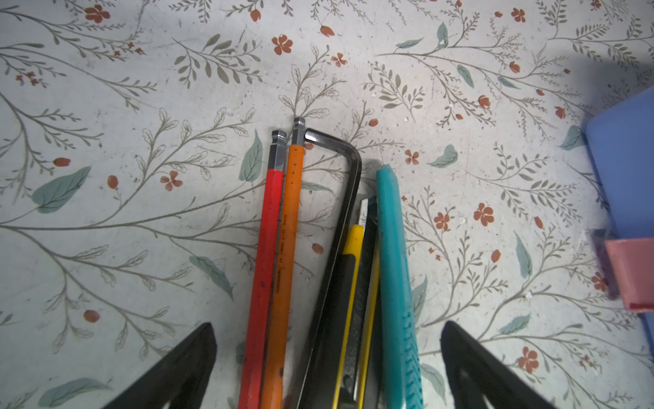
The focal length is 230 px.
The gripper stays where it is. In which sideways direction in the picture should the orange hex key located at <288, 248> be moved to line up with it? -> right
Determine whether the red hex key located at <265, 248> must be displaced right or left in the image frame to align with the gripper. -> right
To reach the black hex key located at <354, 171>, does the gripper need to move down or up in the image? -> up
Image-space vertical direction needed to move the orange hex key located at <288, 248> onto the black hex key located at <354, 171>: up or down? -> up
